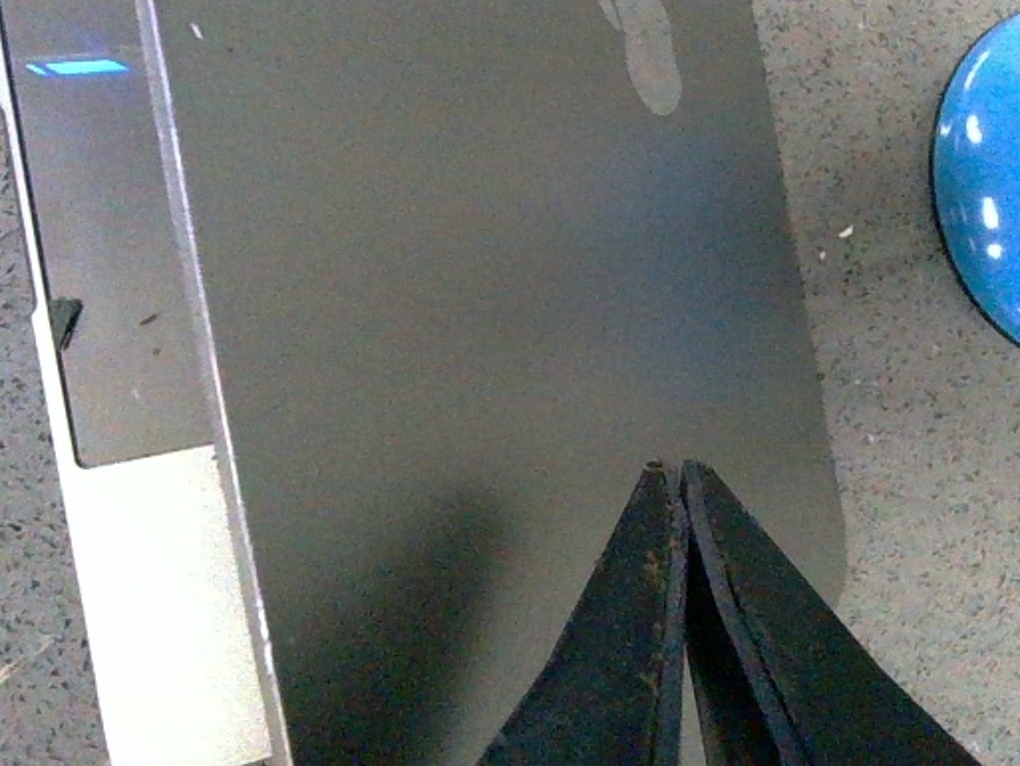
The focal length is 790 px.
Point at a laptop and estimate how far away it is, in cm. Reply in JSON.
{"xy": [402, 190], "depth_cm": 10.6}
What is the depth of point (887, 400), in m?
0.28
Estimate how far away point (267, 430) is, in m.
0.09
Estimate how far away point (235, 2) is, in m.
0.09
